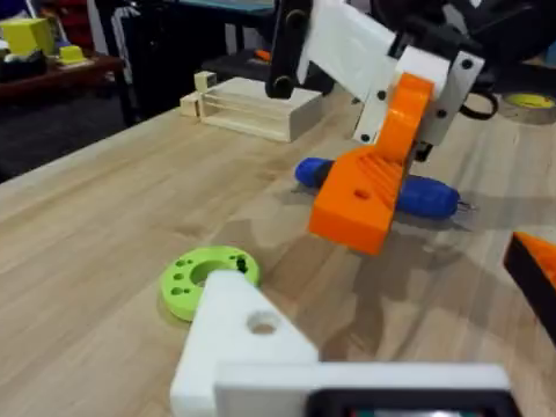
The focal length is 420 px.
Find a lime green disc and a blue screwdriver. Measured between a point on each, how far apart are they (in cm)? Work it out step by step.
Lime green disc: at (185, 273), depth: about 38.9 cm
Blue screwdriver: at (428, 198), depth: about 47.8 cm
Difference across the image: about 25.8 cm
Depth difference = 47.8 - 38.9 = 8.9 cm
Straight-line distance = sqrt(difference across the image^2 + depth difference^2) = sqrt(25.8^2 + 8.9^2) = 27.3 cm
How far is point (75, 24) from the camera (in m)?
3.618
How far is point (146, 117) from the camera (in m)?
2.731
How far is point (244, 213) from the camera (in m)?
0.510
